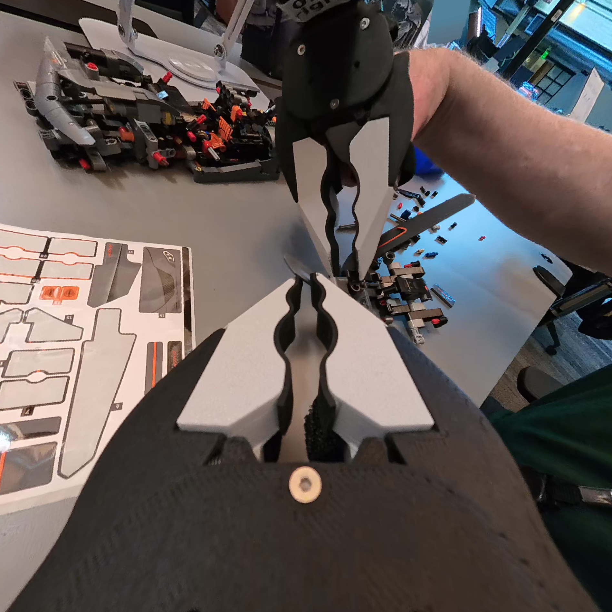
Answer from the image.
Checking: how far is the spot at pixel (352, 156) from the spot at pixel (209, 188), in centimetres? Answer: 15.0
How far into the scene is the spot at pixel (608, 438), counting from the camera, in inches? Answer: 7.0
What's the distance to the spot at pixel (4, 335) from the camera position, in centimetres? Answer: 12.8
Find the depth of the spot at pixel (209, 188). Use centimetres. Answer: 25.1
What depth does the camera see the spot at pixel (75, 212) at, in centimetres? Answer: 18.0
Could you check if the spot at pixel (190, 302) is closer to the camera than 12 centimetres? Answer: No
